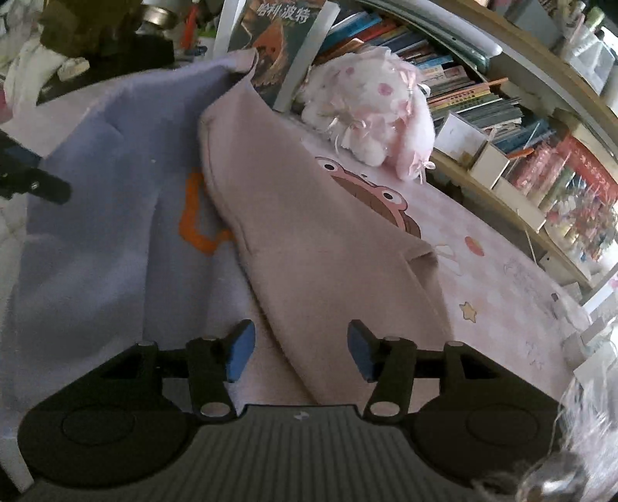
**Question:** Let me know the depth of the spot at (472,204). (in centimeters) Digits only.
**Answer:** 47

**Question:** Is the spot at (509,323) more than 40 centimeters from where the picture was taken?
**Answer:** no

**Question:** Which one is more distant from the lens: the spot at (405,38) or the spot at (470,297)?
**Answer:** spot at (405,38)

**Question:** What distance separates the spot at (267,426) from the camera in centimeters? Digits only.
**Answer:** 5

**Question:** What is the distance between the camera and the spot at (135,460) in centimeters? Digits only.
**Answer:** 4

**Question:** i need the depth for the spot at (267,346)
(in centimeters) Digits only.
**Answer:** 15

